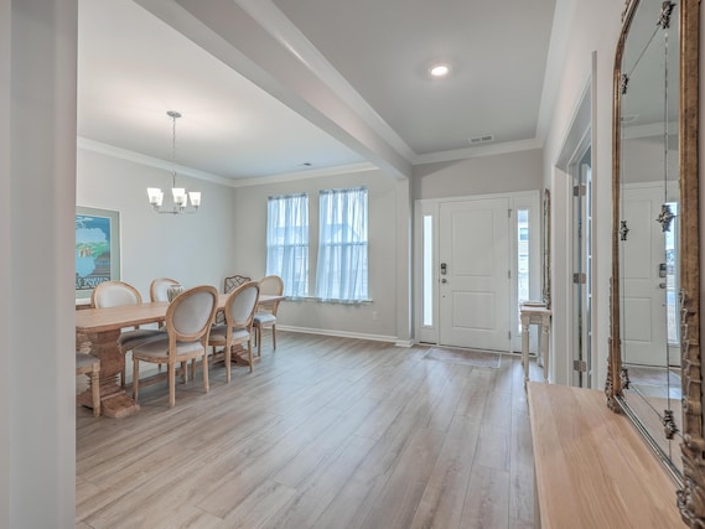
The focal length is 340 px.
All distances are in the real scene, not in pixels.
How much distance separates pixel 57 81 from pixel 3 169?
37 cm

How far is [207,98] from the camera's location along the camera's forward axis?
10.5 feet

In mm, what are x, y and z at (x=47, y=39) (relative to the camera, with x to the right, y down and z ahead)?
(-1007, -747, 1172)

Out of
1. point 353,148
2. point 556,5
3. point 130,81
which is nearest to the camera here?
point 556,5

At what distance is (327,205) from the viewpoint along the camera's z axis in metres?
5.57

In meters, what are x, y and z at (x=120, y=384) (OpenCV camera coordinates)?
(-2.18, 1.13, 3.32)

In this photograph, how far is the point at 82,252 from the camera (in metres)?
4.29

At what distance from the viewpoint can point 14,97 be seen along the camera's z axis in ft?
3.63

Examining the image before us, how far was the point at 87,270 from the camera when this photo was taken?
4.35 metres

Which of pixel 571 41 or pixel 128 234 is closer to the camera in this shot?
pixel 571 41

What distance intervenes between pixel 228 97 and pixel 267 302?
2.41 meters

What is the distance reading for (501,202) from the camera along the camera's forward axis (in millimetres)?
4331

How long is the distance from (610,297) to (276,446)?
6.83 ft

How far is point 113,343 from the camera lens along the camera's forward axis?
10.1 ft

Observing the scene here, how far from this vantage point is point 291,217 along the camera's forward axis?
5907mm

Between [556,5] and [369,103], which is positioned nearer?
[556,5]

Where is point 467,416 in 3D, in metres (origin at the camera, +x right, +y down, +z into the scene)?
(0.90, 1.18, 2.63)

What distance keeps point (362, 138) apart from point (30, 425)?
3.14 meters

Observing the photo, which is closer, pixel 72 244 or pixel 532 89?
pixel 72 244

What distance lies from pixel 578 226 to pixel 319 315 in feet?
13.0

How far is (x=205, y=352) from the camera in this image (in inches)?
127

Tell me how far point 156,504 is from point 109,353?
1.79 meters

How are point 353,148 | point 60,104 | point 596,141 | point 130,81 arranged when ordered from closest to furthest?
point 60,104
point 596,141
point 130,81
point 353,148
